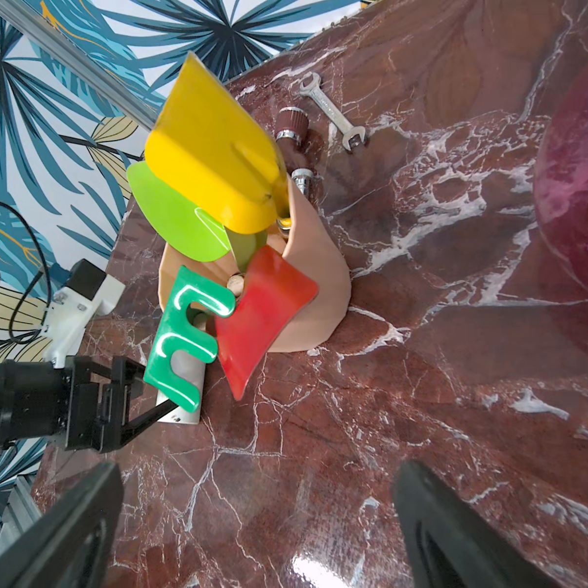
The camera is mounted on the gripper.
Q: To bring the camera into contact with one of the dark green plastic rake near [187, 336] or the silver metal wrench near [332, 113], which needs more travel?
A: the silver metal wrench
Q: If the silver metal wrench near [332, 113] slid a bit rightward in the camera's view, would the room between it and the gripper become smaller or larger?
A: larger
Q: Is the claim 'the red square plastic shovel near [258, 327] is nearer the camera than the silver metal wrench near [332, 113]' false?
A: no
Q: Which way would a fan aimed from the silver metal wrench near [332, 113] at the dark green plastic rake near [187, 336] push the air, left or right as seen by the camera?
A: left
